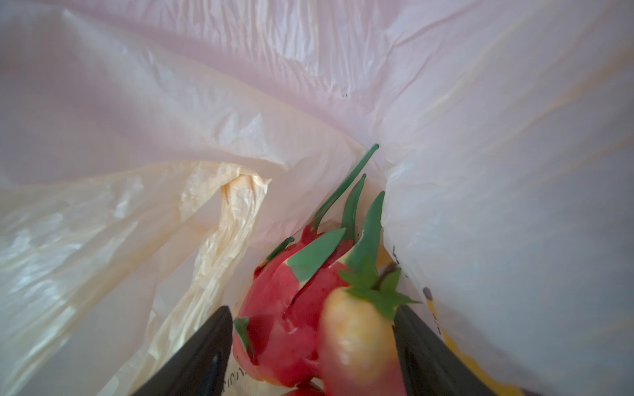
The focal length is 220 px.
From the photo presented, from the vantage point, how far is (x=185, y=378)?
6.3cm

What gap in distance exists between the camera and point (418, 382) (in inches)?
3.07

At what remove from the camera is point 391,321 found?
0.346 ft

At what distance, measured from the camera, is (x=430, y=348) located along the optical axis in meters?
0.068

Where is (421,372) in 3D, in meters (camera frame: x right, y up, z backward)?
(0.037, -0.057, -0.075)

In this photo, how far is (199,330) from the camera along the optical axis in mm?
78

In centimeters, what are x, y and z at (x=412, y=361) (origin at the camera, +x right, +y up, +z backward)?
(3.6, -5.7, -8.0)

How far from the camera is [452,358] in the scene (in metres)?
0.065

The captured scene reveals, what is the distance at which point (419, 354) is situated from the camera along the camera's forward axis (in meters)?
0.073

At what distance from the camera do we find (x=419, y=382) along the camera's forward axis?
3.06 inches

